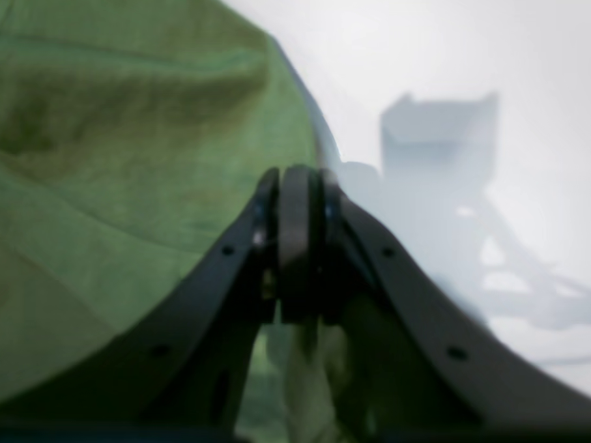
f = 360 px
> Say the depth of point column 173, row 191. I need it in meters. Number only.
0.158
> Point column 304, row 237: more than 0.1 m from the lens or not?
no
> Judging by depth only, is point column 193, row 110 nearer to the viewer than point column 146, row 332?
no
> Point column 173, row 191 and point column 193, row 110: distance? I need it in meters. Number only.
0.036
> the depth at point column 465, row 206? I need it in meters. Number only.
0.144
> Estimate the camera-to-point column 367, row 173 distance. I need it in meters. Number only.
0.149
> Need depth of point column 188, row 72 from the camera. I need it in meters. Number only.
0.139
